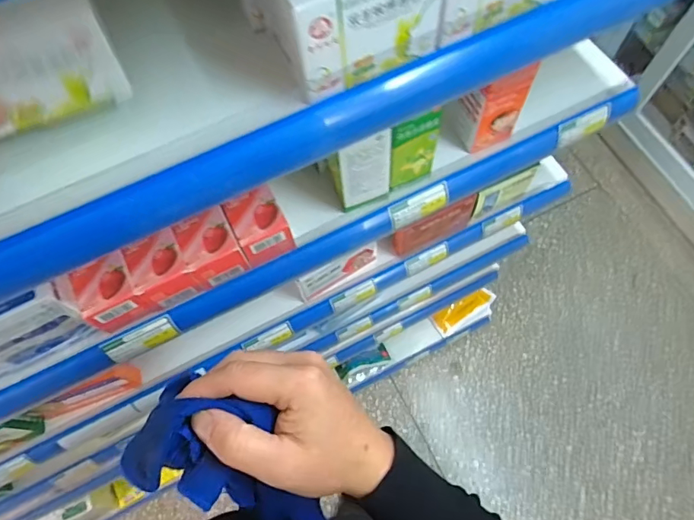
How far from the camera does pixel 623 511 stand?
4.112 feet

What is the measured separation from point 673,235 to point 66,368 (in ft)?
5.063

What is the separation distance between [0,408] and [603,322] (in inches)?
55.69

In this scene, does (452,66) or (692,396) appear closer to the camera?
(452,66)

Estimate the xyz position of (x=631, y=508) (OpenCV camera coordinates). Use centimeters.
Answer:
(75.4, 66.1, 125.6)

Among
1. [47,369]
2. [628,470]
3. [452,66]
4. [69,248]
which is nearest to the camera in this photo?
[69,248]

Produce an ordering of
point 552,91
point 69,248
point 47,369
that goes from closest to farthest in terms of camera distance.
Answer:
1. point 69,248
2. point 47,369
3. point 552,91

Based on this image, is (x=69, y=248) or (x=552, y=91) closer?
(x=69, y=248)

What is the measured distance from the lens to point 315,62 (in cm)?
29.0

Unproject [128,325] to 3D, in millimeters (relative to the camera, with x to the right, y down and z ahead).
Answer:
(-216, 64, 467)

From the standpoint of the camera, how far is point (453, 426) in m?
1.331

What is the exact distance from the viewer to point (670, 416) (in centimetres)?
129.9

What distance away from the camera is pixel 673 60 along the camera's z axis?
123.0 cm

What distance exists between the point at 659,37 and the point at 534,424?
113.0 centimetres

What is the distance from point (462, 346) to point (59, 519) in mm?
1071

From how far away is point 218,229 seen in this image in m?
0.457

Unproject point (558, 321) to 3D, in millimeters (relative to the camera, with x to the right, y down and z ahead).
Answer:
(619, 180, 1388)

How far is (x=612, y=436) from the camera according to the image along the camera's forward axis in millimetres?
1293

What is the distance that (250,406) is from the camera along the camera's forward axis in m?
0.283

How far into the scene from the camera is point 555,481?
4.196 feet

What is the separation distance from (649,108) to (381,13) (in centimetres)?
142.5

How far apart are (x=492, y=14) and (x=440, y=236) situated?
392 millimetres
